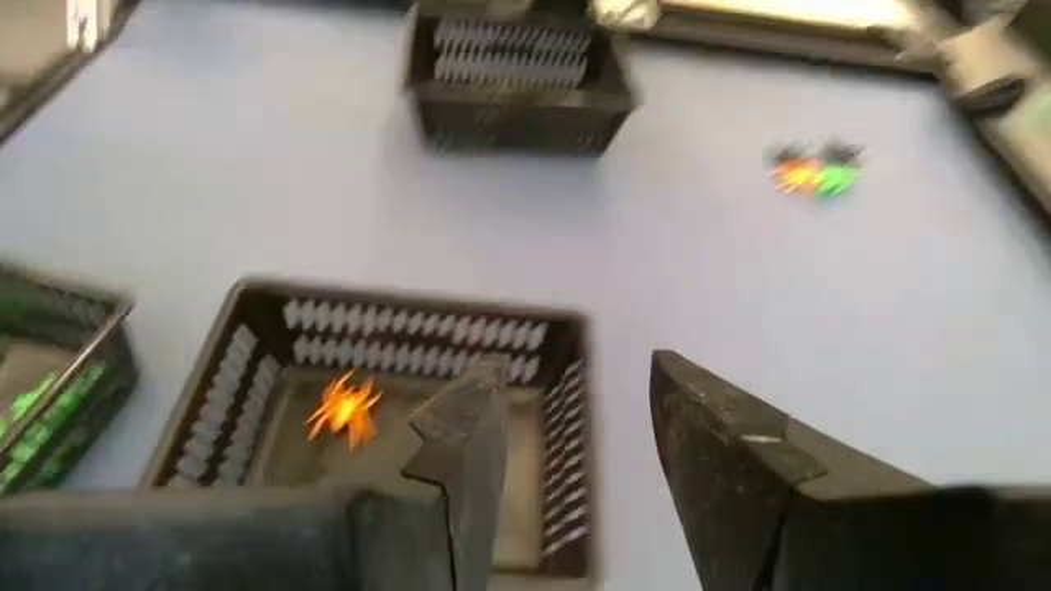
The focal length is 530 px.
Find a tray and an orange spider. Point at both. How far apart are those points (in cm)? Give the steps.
Tray: at (53, 304), depth ≈ 22.7 cm
Orange spider: at (348, 399), depth ≈ 24.9 cm
Difference across the image ≈ 12.8 cm
Depth difference = 24.9 - 22.7 = 2.2 cm
Total distance = √(difference across the image² + depth difference²) = √(12.8² + 2.2²) = 13.0 cm
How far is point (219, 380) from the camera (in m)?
0.208
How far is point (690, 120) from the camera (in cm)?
43.3
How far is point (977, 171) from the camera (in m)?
0.435
